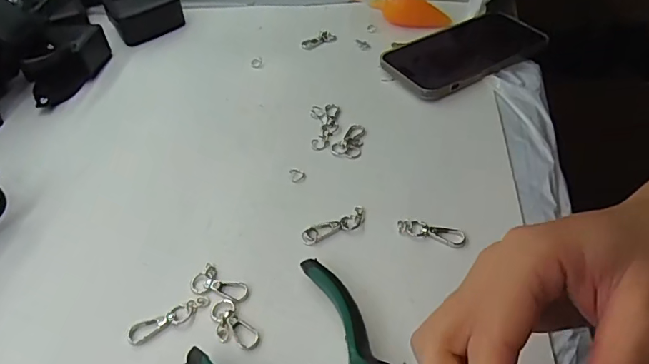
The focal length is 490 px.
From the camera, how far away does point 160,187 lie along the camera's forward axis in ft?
1.275

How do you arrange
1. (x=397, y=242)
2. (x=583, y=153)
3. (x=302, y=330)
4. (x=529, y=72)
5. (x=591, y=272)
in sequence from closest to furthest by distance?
1. (x=591, y=272)
2. (x=302, y=330)
3. (x=397, y=242)
4. (x=529, y=72)
5. (x=583, y=153)

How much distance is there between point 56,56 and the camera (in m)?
0.483

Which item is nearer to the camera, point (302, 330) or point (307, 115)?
point (302, 330)

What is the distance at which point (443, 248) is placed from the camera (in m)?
0.327

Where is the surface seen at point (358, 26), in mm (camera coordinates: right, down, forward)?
(38, -172, 540)

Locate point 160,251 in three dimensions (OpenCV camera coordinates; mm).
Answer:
(-116, 49, 345)

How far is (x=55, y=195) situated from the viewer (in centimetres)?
39.7

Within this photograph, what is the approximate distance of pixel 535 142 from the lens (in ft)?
1.284

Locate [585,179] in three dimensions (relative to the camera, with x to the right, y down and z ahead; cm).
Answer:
(57.9, -0.6, 107.7)

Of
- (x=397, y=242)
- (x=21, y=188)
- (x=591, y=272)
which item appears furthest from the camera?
(x=21, y=188)

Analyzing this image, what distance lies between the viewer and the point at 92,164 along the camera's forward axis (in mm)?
416

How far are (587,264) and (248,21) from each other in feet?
1.623

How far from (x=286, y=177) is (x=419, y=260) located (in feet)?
0.412

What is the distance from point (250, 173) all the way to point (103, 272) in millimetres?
129

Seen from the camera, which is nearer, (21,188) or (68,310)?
(68,310)

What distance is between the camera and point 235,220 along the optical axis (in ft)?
1.184

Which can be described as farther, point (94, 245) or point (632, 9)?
point (632, 9)

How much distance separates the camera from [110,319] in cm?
30.6

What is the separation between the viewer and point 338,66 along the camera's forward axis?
1.671ft

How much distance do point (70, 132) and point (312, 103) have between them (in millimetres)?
225

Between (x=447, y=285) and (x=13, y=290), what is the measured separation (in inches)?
11.44

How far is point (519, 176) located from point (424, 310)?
0.136 m
